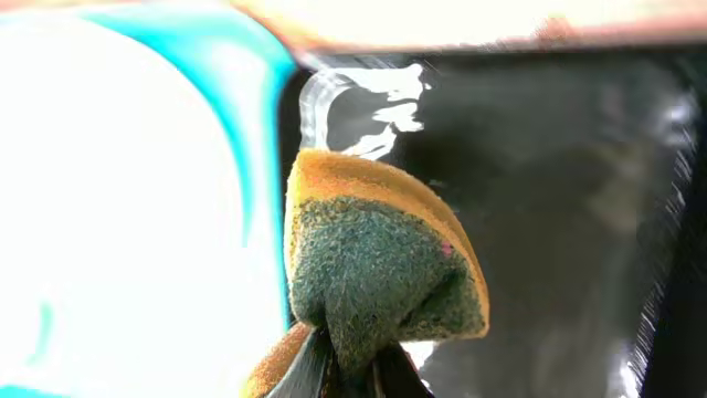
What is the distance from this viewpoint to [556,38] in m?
0.159

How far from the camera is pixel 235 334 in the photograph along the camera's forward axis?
24.5 cm

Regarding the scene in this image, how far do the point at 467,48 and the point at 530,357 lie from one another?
16.7 cm

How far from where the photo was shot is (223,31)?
0.193m

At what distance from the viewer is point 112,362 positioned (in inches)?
11.09

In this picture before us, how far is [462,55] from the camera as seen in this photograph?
0.555ft

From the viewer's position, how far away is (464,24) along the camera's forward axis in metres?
0.166

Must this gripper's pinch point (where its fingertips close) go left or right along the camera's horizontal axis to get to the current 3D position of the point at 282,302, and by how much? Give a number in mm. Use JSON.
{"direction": "left", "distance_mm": 43}

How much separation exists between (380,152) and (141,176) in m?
0.157

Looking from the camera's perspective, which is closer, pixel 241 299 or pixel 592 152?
pixel 592 152

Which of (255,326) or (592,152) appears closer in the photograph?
(592,152)

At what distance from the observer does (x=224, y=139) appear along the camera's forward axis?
21.0 cm

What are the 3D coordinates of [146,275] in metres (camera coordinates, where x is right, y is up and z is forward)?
(-0.144, -0.055, 0.252)

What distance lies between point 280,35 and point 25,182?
8.66 inches

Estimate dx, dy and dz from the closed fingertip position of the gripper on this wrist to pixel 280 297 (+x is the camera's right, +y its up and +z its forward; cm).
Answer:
(-4.5, -2.9, 13.3)

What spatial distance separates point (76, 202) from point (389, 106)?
0.228m

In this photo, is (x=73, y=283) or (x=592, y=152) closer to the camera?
(x=592, y=152)

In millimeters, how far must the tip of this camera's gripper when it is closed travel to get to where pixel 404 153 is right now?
111

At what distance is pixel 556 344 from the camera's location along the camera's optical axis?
0.191 metres

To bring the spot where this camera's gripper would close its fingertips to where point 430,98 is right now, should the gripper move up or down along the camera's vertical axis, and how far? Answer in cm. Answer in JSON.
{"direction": "up", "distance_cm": 8.3}

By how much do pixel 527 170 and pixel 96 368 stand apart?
0.348m

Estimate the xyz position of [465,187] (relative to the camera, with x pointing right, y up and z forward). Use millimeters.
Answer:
(59, 5, 182)

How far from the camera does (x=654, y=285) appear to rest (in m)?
0.171

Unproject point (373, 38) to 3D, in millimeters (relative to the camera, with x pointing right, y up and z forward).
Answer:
(12, 79, 178)

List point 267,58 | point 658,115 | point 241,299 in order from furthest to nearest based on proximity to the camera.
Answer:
point 241,299 > point 267,58 > point 658,115

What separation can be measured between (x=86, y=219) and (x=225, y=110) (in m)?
0.140

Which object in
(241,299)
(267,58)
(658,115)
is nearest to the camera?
(658,115)
